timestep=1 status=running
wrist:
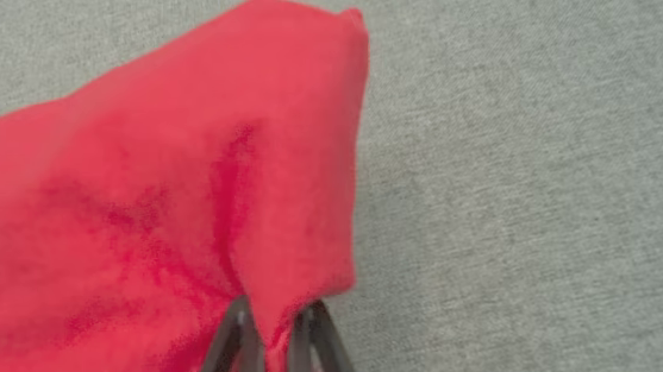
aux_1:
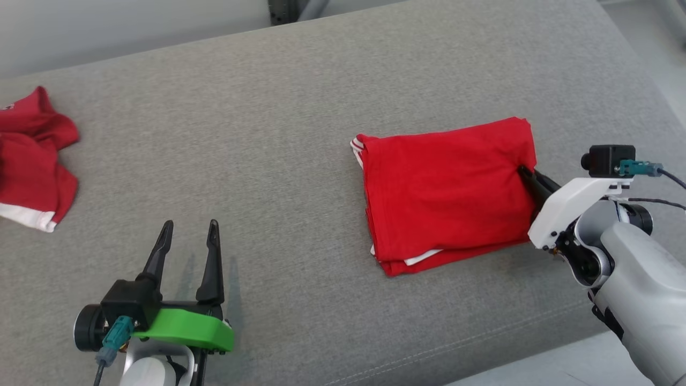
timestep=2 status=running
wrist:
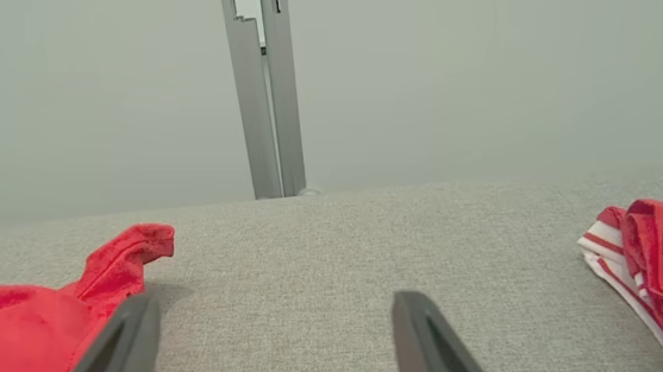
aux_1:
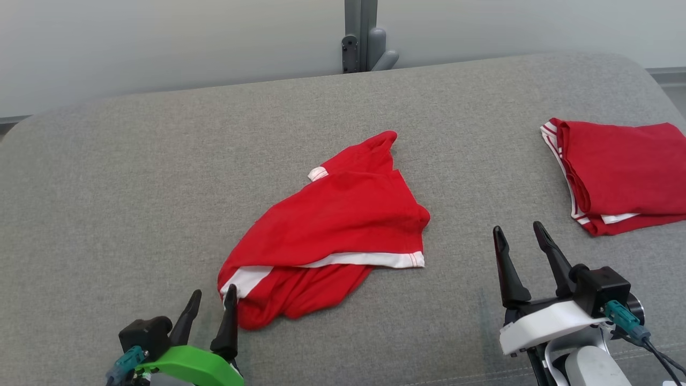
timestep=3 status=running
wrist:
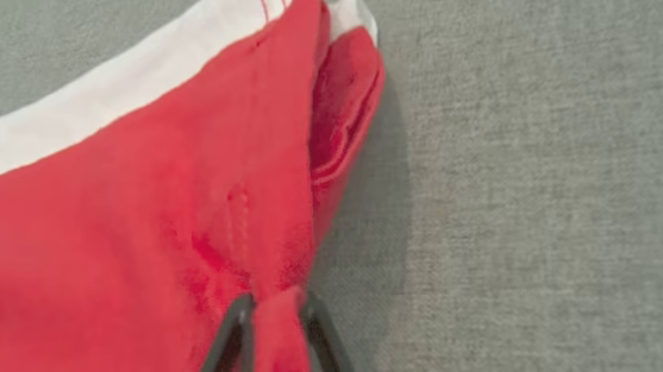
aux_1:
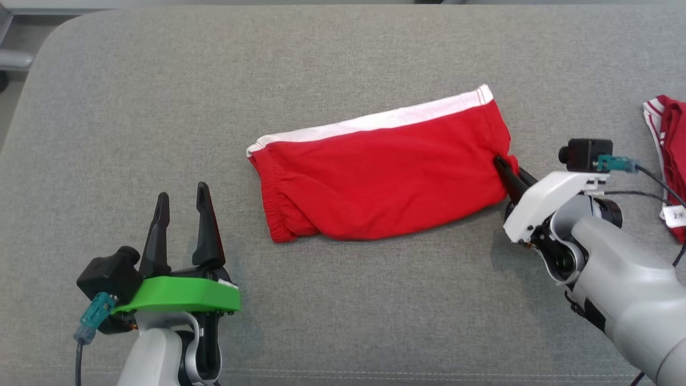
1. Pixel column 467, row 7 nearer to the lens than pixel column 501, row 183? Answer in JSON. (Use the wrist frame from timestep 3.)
{"result": false}
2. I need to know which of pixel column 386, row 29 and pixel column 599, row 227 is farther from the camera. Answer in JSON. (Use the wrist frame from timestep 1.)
{"result": "pixel column 386, row 29"}
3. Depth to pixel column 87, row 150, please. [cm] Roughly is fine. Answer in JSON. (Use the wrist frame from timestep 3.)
{"result_cm": 17}
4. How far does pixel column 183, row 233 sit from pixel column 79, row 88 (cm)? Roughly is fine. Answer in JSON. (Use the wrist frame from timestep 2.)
{"result_cm": 36}
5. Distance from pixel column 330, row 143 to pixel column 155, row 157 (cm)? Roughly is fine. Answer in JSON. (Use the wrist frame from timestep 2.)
{"result_cm": 22}
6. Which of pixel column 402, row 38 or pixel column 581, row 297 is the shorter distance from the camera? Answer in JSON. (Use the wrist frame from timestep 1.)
{"result": "pixel column 581, row 297"}
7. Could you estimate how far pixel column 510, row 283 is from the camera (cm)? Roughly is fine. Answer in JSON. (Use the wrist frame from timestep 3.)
{"result_cm": 12}
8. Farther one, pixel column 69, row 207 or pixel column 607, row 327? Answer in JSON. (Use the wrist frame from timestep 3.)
{"result": "pixel column 69, row 207"}
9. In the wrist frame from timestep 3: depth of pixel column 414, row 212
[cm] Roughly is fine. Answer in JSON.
{"result_cm": 14}
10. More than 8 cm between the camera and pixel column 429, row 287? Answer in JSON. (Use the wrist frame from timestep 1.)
{"result": true}
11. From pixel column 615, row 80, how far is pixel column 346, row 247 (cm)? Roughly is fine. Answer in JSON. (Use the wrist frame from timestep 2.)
{"result_cm": 46}
